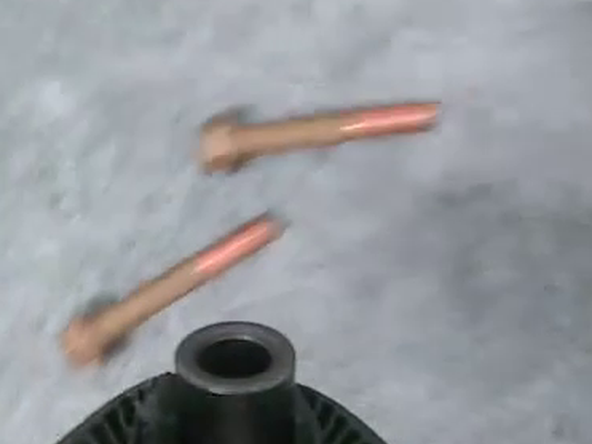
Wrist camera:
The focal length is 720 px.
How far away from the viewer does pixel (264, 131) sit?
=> about 22.7 cm
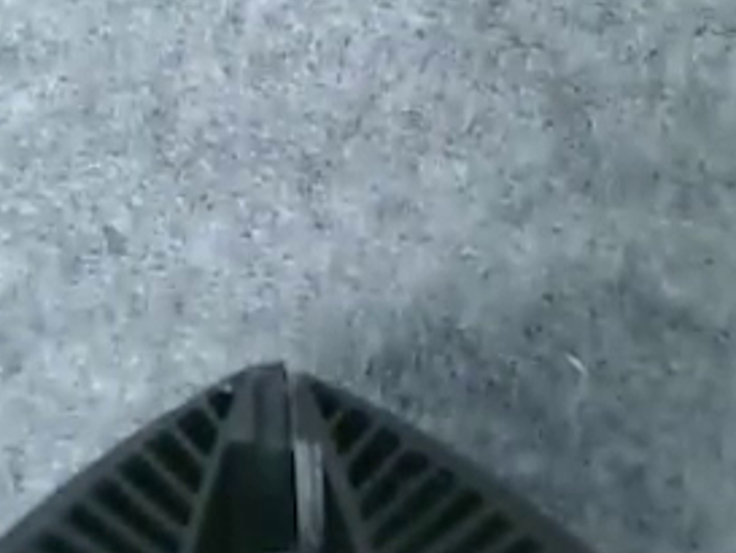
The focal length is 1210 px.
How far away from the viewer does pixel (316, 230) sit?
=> about 18.1 cm
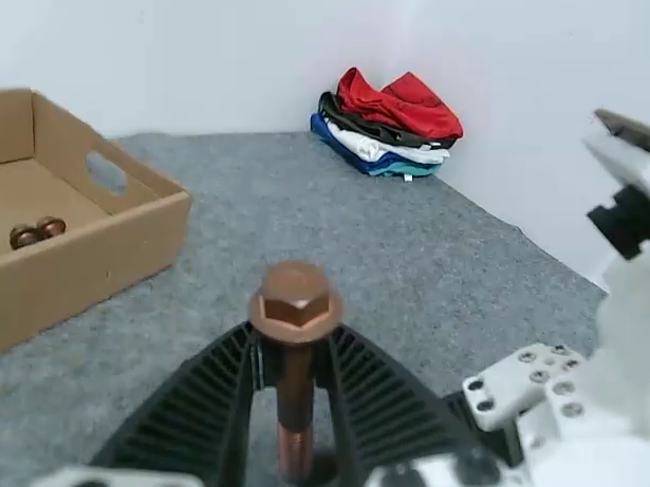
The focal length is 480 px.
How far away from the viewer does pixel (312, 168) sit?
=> about 62.7 cm
